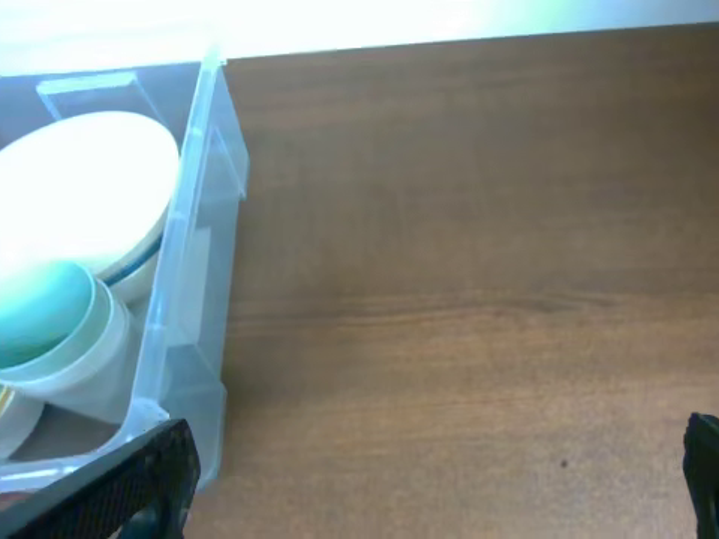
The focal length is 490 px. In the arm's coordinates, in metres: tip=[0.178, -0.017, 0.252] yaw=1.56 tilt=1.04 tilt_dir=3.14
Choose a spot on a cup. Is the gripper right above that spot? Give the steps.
Cup: pixel (36, 324)
Spot straight below the gripper: below the picture
Offset right in the picture ~ -0.248 m
Offset up in the picture ~ 0.116 m
Picture right, in the arm's axes = (cos(yaw), sin(yaw)) = (cos(1.56), sin(1.56)) = (0.011, 1.000)
Picture up, in the arm's axes = (-sin(yaw), cos(yaw)) = (-1.000, 0.011)
Move = offset right * picture right + offset up * picture up = -0.248 * (0.011, 1.000) + 0.116 * (-1.000, 0.011) = (-0.119, -0.247) m
Goal = tip + move = (0.178, -0.017) + (-0.119, -0.247) = (0.059, -0.264) m
Length of the move = sqrt((-0.119)**2 + (-0.247)**2) = 0.274 m
Lined up (within 0.02 m)? 0.274 >= 0.02, so no
